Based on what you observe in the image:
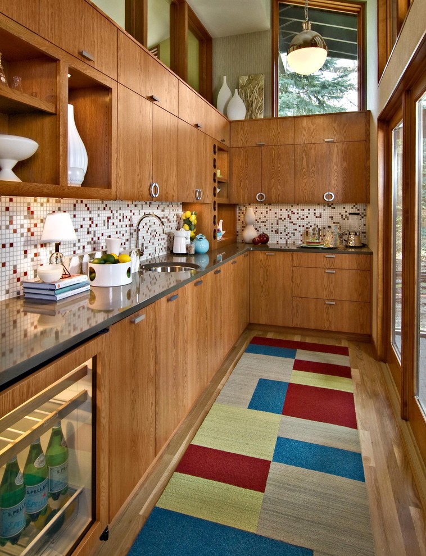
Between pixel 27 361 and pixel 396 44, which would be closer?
pixel 27 361

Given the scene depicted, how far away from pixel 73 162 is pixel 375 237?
2.83 metres

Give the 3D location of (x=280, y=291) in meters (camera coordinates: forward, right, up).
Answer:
(4.45, 0.74, -0.15)

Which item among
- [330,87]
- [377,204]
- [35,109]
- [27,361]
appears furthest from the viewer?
[330,87]

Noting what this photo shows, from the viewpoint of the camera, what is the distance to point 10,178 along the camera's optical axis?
1640mm

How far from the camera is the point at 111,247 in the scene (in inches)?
90.9

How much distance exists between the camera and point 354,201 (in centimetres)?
436

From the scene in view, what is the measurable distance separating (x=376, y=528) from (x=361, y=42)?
15.3 ft

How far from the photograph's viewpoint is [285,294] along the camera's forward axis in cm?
444

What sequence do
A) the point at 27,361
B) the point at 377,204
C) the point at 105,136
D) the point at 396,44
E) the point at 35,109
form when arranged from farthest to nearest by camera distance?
the point at 377,204 → the point at 396,44 → the point at 105,136 → the point at 35,109 → the point at 27,361

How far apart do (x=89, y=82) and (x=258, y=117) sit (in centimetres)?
306

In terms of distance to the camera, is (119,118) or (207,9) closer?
(119,118)

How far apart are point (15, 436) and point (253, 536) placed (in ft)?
3.59

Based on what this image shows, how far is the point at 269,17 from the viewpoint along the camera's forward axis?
4.62 m

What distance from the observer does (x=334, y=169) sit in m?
4.38

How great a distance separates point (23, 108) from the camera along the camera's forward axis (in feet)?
5.61

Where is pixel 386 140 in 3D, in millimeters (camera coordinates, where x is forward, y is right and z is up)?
(3494, 1482, 1176)

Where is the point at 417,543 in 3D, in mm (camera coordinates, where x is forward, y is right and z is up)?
(1601, 800, -1037)

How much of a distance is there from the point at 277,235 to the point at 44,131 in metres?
3.57

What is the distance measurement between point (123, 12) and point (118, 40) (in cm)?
61

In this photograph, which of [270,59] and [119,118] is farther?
[270,59]

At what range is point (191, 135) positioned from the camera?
3.42 metres

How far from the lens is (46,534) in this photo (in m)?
1.30
